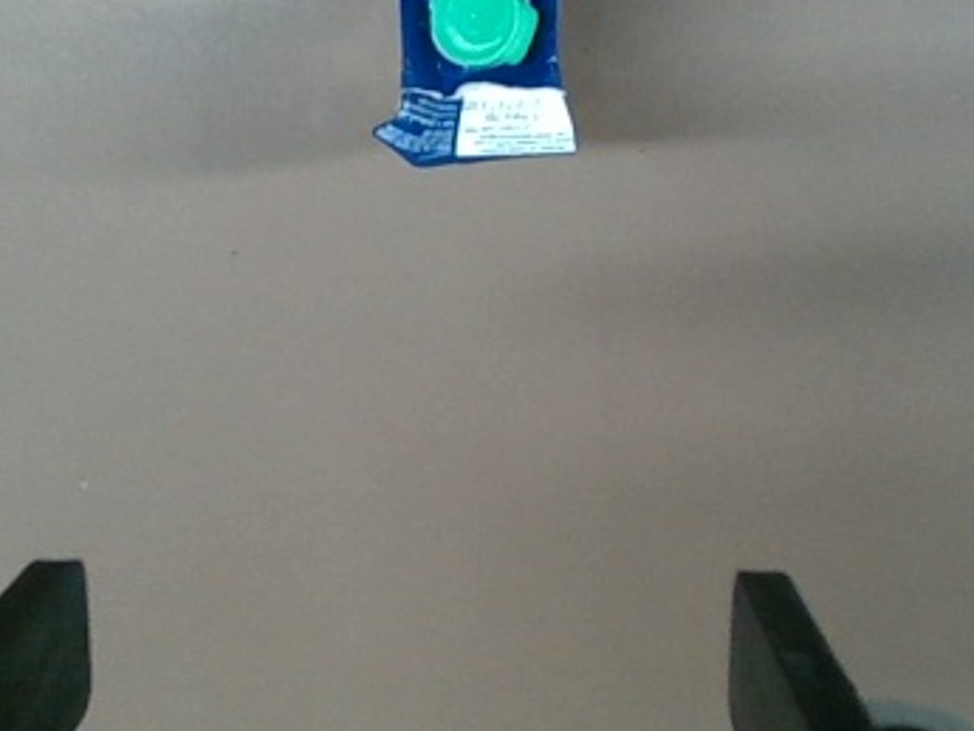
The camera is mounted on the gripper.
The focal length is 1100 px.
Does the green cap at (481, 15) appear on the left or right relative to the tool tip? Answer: right
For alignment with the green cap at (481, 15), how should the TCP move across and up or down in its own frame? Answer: right by 1.0 cm, up by 11.0 cm
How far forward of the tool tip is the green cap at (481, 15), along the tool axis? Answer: 19.2 cm
